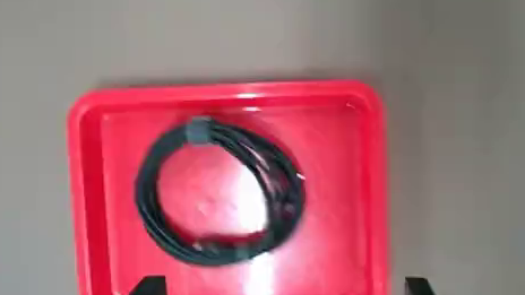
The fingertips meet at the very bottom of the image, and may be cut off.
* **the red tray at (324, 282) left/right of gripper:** Right.
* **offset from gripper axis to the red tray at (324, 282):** 2 cm right, 14 cm down.
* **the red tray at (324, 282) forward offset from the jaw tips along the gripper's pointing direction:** 32 cm.
